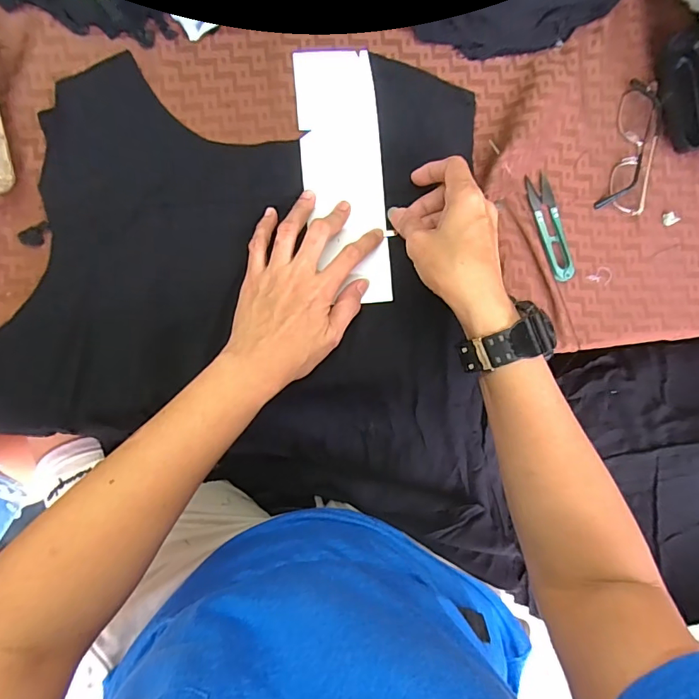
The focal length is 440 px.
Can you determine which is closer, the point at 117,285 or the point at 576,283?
the point at 117,285

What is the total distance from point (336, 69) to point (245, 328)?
0.26 meters

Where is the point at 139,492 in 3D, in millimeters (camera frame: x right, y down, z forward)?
(-134, 91, 279)

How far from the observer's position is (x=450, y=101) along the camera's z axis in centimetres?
41.2

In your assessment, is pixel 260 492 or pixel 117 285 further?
pixel 260 492

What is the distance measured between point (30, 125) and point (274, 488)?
448 millimetres

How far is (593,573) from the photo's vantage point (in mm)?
283

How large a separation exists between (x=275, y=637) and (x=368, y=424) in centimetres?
21.2

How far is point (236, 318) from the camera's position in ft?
1.19

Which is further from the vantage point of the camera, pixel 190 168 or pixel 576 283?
pixel 576 283

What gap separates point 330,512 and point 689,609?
40.8 centimetres

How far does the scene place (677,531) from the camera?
0.49 meters

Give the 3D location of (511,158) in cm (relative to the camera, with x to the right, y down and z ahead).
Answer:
(14.7, -17.4, 39.8)

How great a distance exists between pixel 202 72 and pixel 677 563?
699 mm

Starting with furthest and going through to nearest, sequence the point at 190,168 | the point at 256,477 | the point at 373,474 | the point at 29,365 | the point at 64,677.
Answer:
the point at 256,477
the point at 373,474
the point at 190,168
the point at 29,365
the point at 64,677

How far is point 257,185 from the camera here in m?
0.38

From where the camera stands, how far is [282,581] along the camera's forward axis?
0.33 metres

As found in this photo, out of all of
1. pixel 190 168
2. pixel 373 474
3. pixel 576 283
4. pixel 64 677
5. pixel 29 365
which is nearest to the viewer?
pixel 64 677

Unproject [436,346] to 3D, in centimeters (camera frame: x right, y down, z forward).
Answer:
(7.8, -0.3, 39.2)

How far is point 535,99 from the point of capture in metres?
0.40

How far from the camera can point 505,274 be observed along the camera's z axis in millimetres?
401

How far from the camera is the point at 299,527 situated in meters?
0.43

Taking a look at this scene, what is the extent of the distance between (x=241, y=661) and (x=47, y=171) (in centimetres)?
39.8
